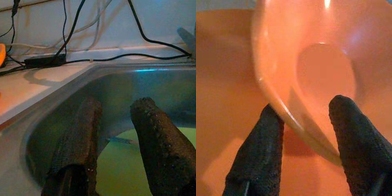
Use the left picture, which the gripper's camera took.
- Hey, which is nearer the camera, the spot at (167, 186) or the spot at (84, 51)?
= spot at (167, 186)
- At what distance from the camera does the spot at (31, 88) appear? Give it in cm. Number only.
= 36.8
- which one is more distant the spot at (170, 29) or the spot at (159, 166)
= spot at (170, 29)
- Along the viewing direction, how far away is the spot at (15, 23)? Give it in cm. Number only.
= 59.0
